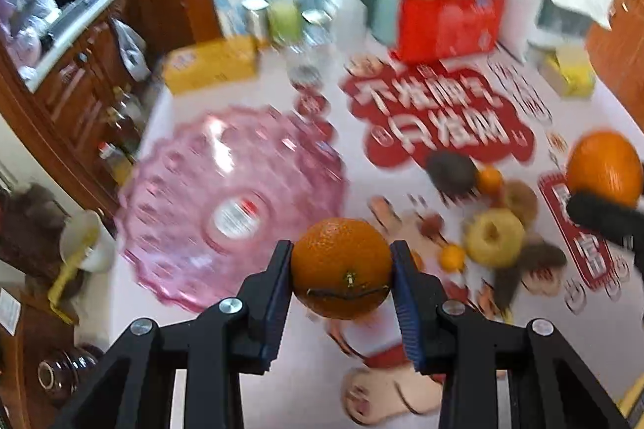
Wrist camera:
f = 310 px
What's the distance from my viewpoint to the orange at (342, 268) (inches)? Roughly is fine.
4
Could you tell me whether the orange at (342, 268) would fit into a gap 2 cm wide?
No
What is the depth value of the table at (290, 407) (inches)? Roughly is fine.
10
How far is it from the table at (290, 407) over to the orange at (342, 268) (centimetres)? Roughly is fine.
26
